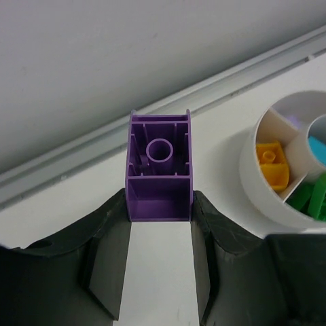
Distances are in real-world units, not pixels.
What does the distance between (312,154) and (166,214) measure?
0.564 ft

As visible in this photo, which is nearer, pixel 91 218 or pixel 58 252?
pixel 58 252

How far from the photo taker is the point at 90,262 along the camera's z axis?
0.243 ft

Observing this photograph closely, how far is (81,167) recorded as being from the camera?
38.4 cm

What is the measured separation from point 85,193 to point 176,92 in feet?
0.727

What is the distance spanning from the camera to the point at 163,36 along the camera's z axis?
0.333 meters

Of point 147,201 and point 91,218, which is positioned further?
point 147,201

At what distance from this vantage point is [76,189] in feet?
1.179

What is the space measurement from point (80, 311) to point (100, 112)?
0.358m

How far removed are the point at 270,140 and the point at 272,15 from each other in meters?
0.222

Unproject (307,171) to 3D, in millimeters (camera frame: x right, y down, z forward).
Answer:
(141, 8, 253)

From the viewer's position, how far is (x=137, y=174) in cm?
14.3

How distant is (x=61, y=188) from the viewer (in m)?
0.361

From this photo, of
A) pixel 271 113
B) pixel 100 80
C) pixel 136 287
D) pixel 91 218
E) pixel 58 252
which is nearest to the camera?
pixel 58 252

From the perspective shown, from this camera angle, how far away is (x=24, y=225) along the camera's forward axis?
345mm

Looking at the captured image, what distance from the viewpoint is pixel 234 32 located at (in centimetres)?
39.0

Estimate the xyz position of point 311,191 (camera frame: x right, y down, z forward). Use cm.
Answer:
(14.5, 2.8, 25.3)
